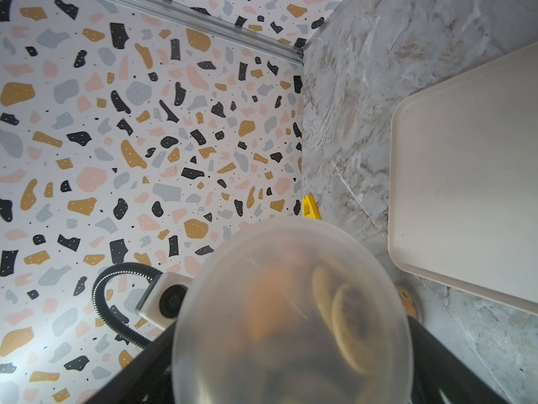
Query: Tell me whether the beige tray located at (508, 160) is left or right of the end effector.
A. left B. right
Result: B
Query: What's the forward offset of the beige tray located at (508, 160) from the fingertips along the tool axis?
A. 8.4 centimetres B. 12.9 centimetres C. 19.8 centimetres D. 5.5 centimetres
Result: C
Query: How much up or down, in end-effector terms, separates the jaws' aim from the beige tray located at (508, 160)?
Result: Up: 0.6 centimetres
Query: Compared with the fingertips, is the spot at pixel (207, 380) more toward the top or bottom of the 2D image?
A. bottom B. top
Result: A
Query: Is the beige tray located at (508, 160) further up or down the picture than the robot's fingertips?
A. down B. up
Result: B
